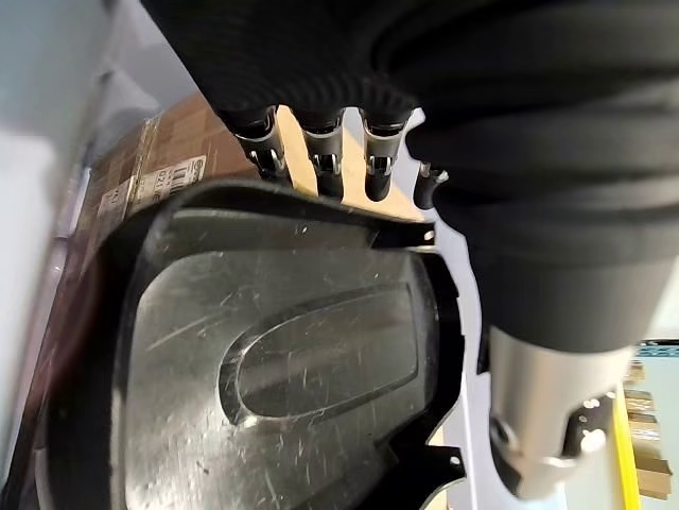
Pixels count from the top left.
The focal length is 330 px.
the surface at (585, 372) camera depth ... 6.1 centimetres
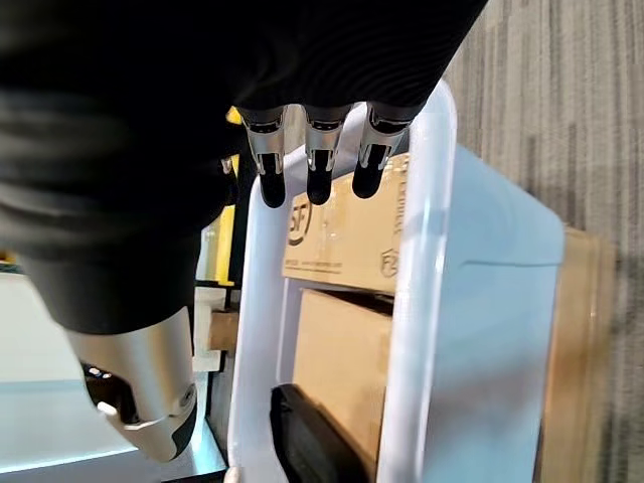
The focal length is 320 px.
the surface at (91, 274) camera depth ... 5.9 centimetres
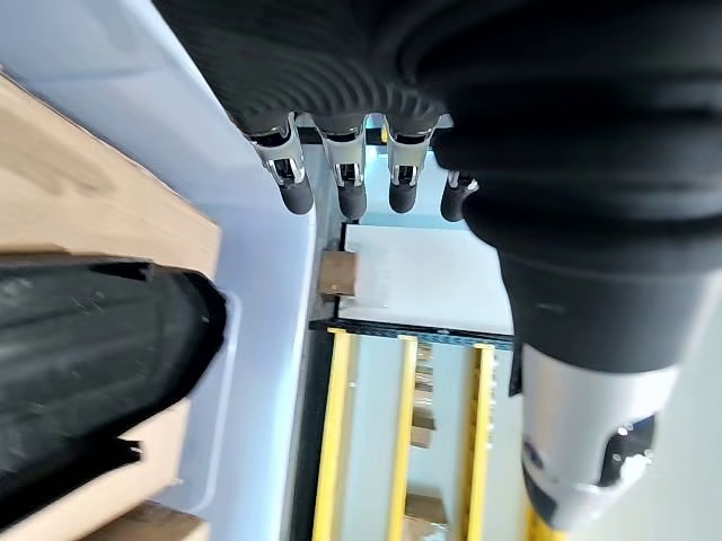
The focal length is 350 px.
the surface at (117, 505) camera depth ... 24.6 centimetres
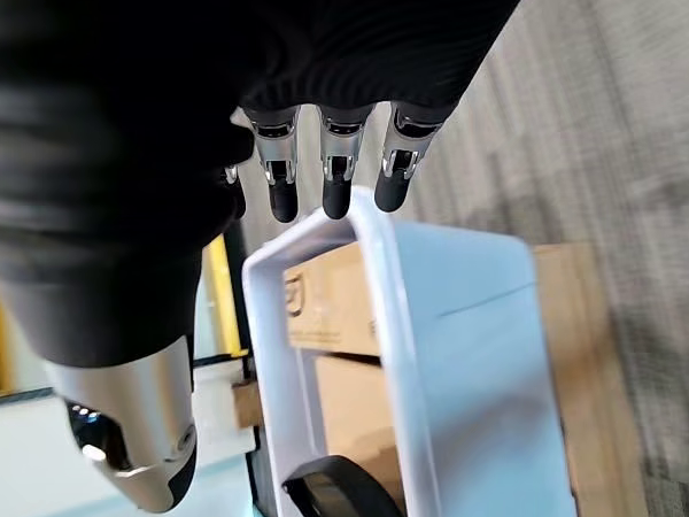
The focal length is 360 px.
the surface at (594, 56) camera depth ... 52.8 centimetres
